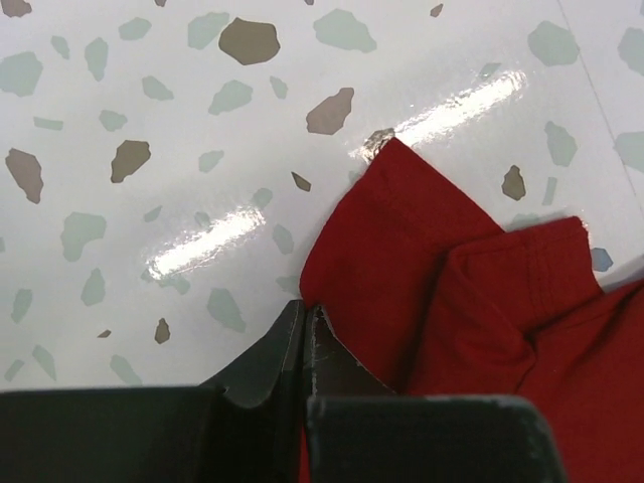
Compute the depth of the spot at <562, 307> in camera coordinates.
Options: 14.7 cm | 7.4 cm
14.7 cm
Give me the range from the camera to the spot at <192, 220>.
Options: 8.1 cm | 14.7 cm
14.7 cm
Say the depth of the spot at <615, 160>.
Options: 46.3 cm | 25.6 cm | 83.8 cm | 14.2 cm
14.2 cm
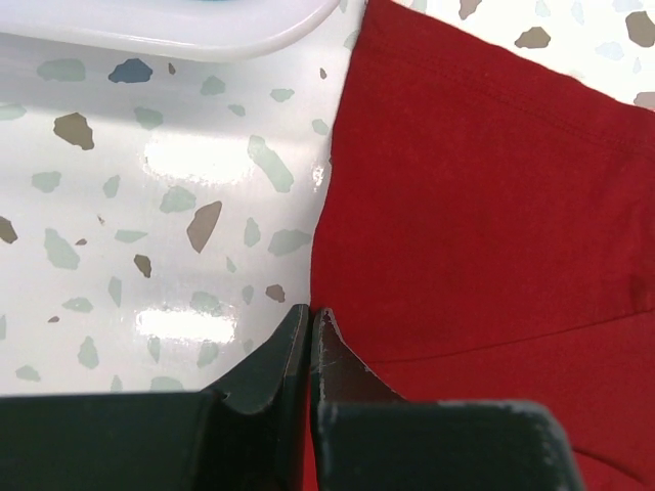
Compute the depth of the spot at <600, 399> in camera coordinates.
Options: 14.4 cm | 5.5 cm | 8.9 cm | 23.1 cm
23.1 cm
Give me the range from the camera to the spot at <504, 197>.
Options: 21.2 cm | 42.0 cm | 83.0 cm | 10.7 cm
21.2 cm
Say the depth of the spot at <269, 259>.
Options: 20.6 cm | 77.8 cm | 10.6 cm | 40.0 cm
20.6 cm
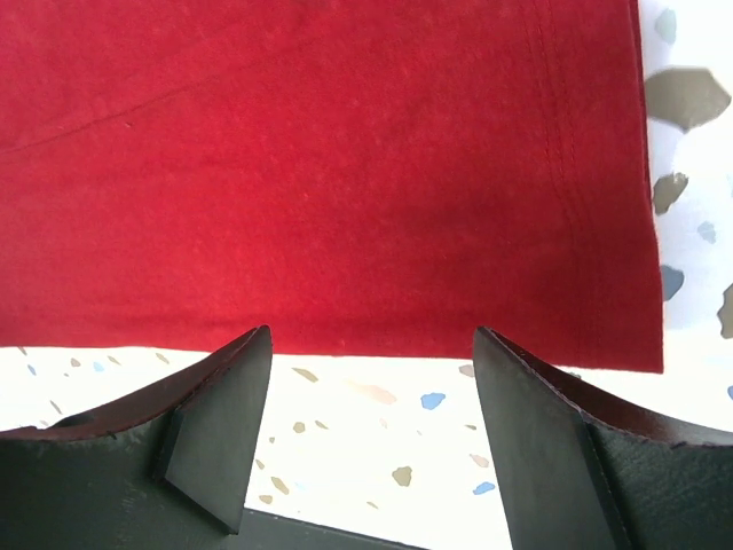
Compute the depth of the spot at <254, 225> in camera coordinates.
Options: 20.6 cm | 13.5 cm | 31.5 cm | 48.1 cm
20.6 cm
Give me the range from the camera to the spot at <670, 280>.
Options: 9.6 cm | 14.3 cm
14.3 cm
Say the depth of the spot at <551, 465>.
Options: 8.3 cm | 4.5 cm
8.3 cm
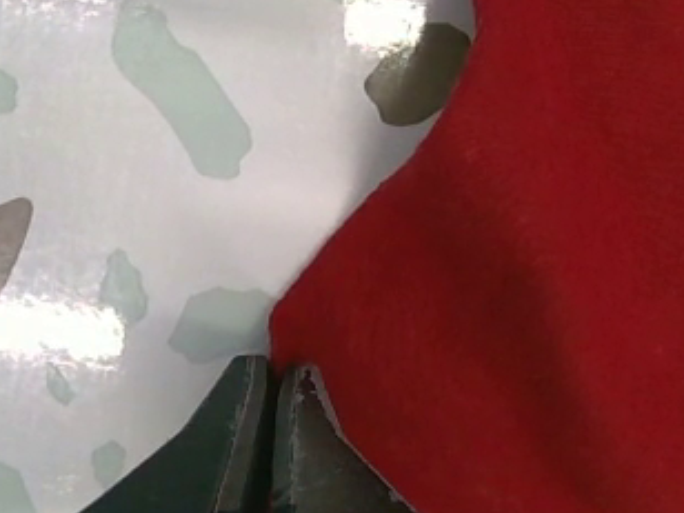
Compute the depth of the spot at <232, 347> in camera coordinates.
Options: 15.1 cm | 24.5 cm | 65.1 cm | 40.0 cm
15.1 cm
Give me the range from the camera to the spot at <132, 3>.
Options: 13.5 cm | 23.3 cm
13.5 cm
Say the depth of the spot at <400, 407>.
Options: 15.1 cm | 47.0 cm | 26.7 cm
15.1 cm
